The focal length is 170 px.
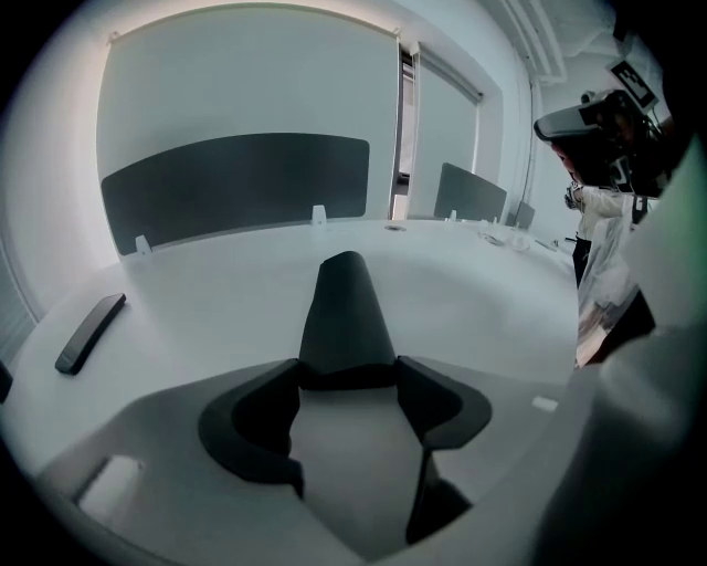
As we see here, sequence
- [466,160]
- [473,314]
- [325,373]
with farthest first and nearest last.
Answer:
[466,160]
[473,314]
[325,373]

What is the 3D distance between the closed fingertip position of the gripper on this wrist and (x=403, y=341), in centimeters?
5.4

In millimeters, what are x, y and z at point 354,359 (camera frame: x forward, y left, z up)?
(91, -1, -45)

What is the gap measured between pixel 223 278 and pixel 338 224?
0.36 m

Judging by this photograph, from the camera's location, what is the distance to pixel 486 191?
2.472 ft

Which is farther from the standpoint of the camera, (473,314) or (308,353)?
(473,314)

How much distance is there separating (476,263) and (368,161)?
0.42 metres

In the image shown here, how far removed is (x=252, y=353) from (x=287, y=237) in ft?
1.01

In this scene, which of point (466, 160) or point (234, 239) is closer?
point (234, 239)

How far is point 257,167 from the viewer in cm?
34.2

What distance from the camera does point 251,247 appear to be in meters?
0.31

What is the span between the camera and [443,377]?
0.200ft

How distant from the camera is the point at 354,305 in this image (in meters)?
0.12

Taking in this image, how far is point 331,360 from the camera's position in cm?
9.2

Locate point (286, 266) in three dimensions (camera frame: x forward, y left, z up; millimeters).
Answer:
(246, 101, 23)

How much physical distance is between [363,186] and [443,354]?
1.674ft

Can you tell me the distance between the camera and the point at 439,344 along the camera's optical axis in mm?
142

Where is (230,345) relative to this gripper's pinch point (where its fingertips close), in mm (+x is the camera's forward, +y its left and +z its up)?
(11, 114, -2)

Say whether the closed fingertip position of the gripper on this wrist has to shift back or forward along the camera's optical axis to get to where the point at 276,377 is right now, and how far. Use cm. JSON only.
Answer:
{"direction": "back", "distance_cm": 4.4}

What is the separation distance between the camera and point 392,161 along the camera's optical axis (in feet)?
2.24

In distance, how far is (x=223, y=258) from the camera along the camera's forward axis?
0.27 m

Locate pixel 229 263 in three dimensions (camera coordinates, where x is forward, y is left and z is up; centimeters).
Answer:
(24.6, 20.9, 3.1)

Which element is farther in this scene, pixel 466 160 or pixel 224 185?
pixel 466 160

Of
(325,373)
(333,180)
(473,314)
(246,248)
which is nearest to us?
(325,373)

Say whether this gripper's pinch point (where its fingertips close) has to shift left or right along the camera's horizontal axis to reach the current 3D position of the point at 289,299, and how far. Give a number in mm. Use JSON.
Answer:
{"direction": "left", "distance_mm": 79}

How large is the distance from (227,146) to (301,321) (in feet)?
1.52

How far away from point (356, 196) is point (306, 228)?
192 mm
